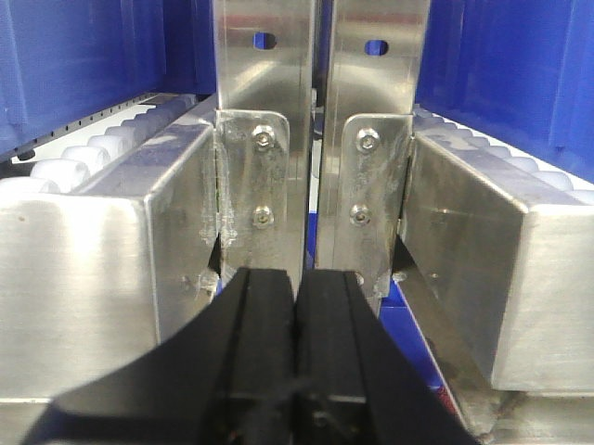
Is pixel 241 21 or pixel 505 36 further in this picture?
pixel 505 36

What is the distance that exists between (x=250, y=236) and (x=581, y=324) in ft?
0.552

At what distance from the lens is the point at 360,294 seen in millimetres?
94

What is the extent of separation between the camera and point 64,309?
5.00 inches

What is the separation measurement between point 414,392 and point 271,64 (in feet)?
0.640

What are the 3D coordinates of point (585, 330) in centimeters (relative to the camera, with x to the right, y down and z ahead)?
(9.5, 4.1, 14.7)

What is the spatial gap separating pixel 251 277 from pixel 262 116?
14.8cm

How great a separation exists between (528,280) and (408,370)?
0.090 metres

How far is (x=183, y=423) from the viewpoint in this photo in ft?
0.165

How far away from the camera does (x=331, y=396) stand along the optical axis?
0.209 feet

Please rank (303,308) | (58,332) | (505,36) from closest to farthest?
(303,308) → (58,332) → (505,36)

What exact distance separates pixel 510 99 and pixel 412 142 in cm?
12.4

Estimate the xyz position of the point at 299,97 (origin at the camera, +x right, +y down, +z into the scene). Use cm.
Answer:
(0.7, -5.6, 24.3)

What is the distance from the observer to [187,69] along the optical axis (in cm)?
51.4

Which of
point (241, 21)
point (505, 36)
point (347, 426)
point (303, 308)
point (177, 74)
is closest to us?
point (347, 426)

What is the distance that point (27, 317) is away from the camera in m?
0.131

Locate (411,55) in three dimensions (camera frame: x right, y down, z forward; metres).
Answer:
(0.061, -0.072, 0.225)

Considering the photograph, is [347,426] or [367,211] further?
[367,211]

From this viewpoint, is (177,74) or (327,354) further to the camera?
(177,74)

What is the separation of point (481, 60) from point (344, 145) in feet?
0.625

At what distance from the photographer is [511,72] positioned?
320 mm

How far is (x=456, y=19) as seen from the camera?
40.9cm

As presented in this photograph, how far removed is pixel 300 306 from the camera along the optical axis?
89 millimetres
